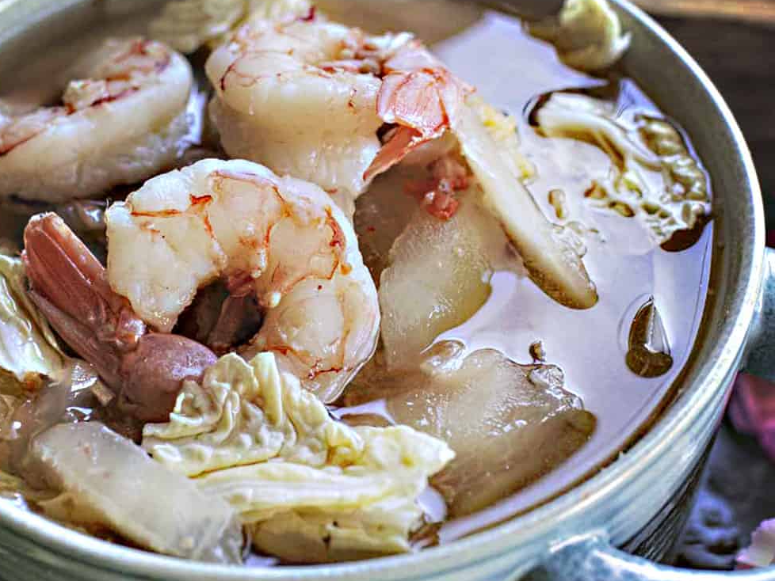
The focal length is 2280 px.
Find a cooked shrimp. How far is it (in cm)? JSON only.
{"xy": [250, 263], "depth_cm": 34.9}
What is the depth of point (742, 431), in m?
0.41
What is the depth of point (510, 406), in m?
0.35
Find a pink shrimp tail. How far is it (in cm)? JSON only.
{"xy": [107, 322], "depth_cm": 35.3}
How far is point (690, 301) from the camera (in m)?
0.36
